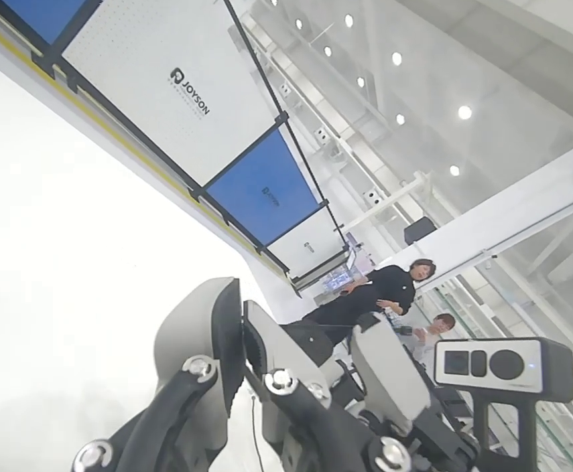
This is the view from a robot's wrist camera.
Question: Pick the farther one: point x=478, y=316 or point x=230, y=110.
Answer: Point x=478, y=316

Question: Pick the farther one: point x=168, y=167 or point x=344, y=258.
Answer: Point x=344, y=258

Question: Pick the farther one: point x=432, y=12 or point x=269, y=7.
Answer: Point x=269, y=7

Question: Quick sanity check: point x=403, y=84 more than 2 m out from the camera?
Answer: Yes

Question: Give an estimate of the distance between point x=344, y=258 and point x=230, y=110. (in m)
Answer: 2.96 m

Question: What is the distance between point x=168, y=167 and point x=478, y=316, measured point to point (m)?
Answer: 4.79 m

